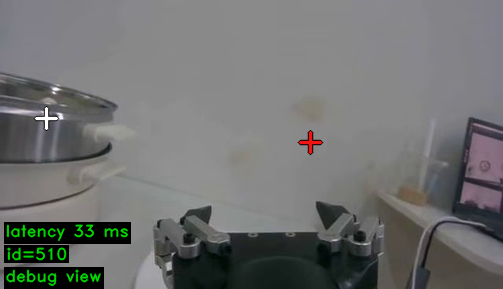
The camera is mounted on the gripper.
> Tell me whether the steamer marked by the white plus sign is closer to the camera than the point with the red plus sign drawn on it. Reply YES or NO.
YES
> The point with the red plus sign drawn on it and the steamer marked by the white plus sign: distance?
581 mm
